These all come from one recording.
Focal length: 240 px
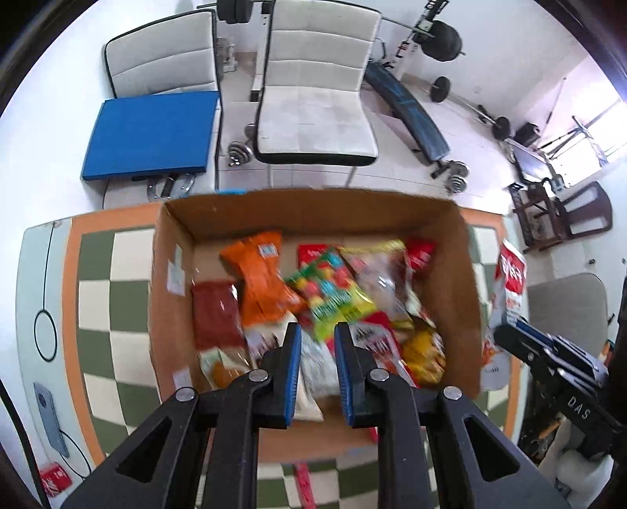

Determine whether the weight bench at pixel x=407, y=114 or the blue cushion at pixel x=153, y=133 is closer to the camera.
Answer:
Of the weight bench at pixel x=407, y=114 and the blue cushion at pixel x=153, y=133, the one in front from the camera's view is the blue cushion.
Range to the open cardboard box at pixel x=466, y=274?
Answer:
The distance from the camera to the open cardboard box at pixel x=466, y=274 is 258 mm.
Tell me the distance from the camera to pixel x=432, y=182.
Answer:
Looking through the camera, pixel x=432, y=182 is about 1344 mm away.
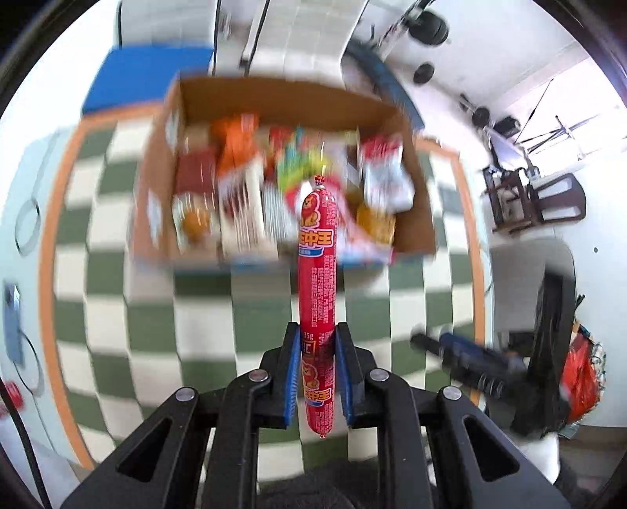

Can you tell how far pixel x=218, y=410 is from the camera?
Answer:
The camera sees pixel x=218, y=410 at a depth of 62 mm.
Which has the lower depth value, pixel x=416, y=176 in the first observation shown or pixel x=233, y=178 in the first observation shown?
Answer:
Comparing how far pixel x=416, y=176 in the first observation shown and pixel x=233, y=178 in the first observation shown are from the camera, the nearer is pixel x=233, y=178 in the first observation shown.
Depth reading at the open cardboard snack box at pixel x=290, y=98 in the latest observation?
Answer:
By my estimate, the open cardboard snack box at pixel x=290, y=98 in the latest observation is 296 mm from the camera.
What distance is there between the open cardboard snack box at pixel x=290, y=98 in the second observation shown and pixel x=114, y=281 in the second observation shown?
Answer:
The estimated distance from pixel x=114, y=281 in the second observation shown to the open cardboard snack box at pixel x=290, y=98 in the second observation shown is 383 mm.
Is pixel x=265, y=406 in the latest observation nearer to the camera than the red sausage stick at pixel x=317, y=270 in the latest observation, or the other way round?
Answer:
Comparing how far the red sausage stick at pixel x=317, y=270 in the latest observation and pixel x=265, y=406 in the latest observation are from the camera, the nearer is pixel x=265, y=406 in the latest observation.
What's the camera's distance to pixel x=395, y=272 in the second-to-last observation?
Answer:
The distance between the lens and pixel x=395, y=272 in the second-to-last observation is 294 mm.
